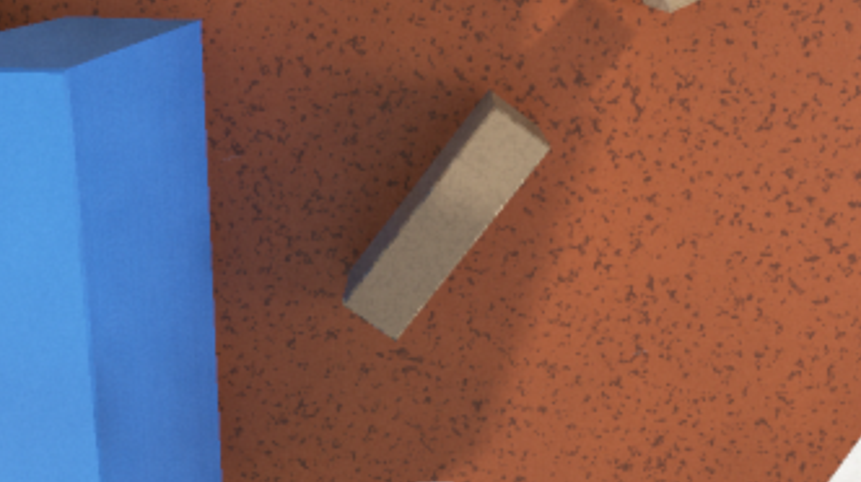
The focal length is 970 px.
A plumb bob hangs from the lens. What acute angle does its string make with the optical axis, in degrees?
17
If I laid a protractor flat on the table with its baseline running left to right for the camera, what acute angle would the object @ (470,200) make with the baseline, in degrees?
53
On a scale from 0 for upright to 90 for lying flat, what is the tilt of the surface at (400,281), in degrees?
90
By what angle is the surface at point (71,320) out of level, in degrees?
1
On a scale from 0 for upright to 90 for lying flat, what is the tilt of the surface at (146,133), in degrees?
0
